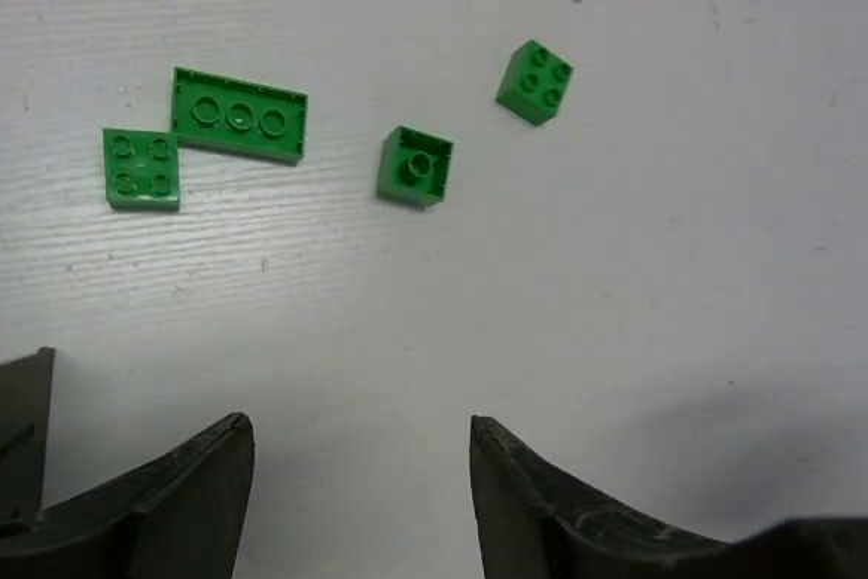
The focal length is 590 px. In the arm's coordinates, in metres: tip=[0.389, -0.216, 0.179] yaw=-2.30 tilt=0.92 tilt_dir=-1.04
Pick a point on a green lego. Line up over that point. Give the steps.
Green lego: pixel (228, 115)
Going straight down, the gripper lands at: (256, 386)
Error right in the picture ≈ -0.016 m
Error up in the picture ≈ 0.132 m
Picture right, in the arm's axes = (cos(yaw), sin(yaw)) = (cos(-2.30), sin(-2.30)) = (-0.666, -0.746)
Picture up, in the arm's axes = (-sin(yaw), cos(yaw)) = (0.746, -0.666)
Move = error right · picture right + error up · picture up = -0.016 · (-0.666, -0.746) + 0.132 · (0.746, -0.666) = (0.109, -0.076) m
Target = tip + move = (0.389, -0.216) + (0.109, -0.076) = (0.498, -0.292) m
Distance to move = √(0.109² + (-0.076)²) = 0.133 m
Already lined up (within 0.02 m)? 0.133 ≥ 0.02, so no
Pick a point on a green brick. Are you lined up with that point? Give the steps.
Green brick: pixel (142, 167)
Going straight down, the gripper lands at: (256, 386)
Error right in the picture ≈ -0.054 m
Error up in the picture ≈ 0.102 m
Picture right, in the arm's axes = (cos(yaw), sin(yaw)) = (cos(-2.30), sin(-2.30)) = (-0.666, -0.746)
Picture up, in the arm's axes = (-sin(yaw), cos(yaw)) = (0.746, -0.666)
Move = error right · picture right + error up · picture up = -0.054 · (-0.666, -0.746) + 0.102 · (0.746, -0.666) = (0.112, -0.028) m
Target = tip + move = (0.389, -0.216) + (0.112, -0.028) = (0.501, -0.244) m
Distance to move = √(0.112² + (-0.028)²) = 0.115 m
Lined up (within 0.02 m)? 0.115 ≥ 0.02, so no
